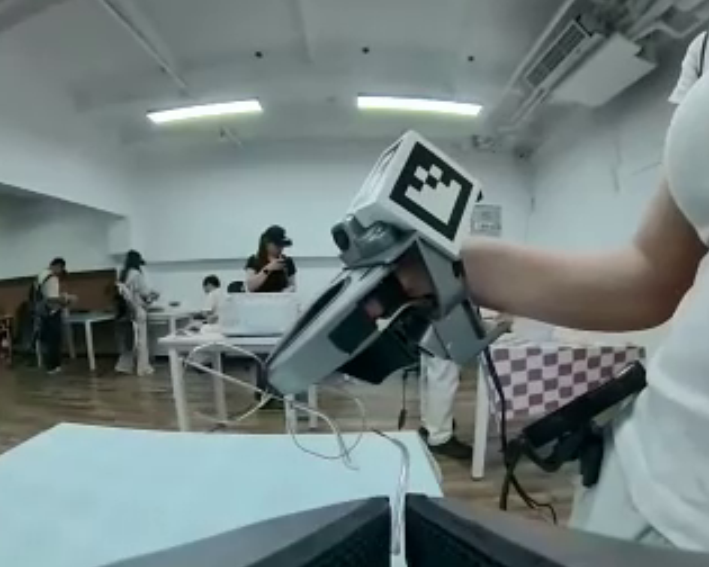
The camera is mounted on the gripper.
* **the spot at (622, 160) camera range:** 2.7m
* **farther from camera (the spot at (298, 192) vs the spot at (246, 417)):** the spot at (298, 192)
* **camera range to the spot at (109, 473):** 0.4m
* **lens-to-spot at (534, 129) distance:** 4.0m
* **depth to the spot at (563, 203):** 3.7m
